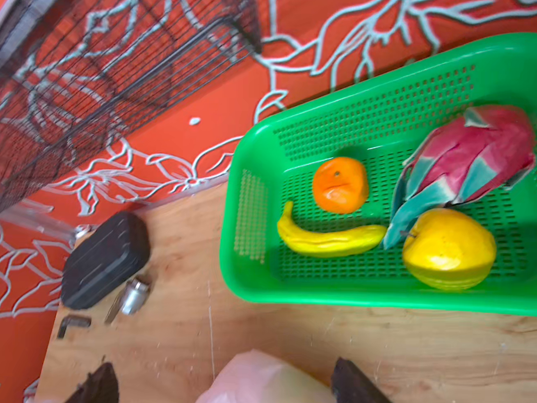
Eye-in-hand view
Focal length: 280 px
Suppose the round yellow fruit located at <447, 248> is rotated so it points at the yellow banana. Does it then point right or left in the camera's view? Left
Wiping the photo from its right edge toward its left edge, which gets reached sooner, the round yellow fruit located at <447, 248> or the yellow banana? The round yellow fruit
